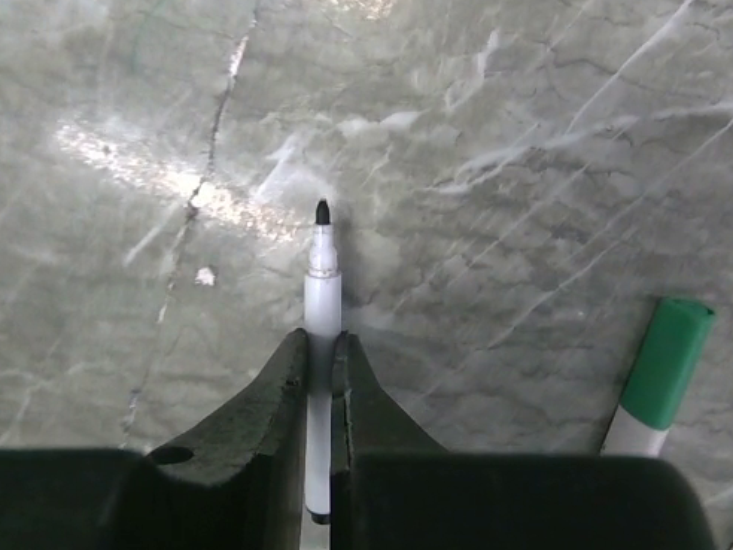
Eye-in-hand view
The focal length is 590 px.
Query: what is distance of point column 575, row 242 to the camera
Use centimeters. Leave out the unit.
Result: 14.2
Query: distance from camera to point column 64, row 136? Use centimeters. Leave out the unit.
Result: 14.9
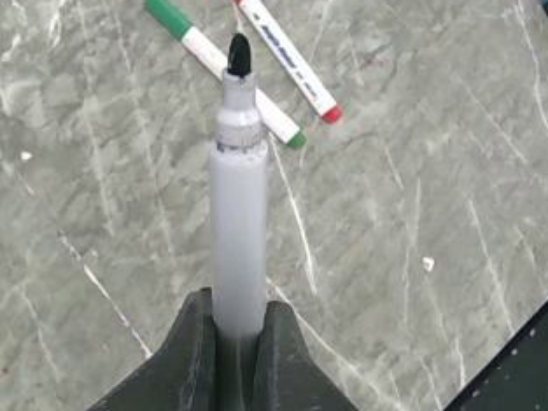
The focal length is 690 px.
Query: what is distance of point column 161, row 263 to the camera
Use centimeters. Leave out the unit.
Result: 36.6
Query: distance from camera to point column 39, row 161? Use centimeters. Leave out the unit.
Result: 35.8
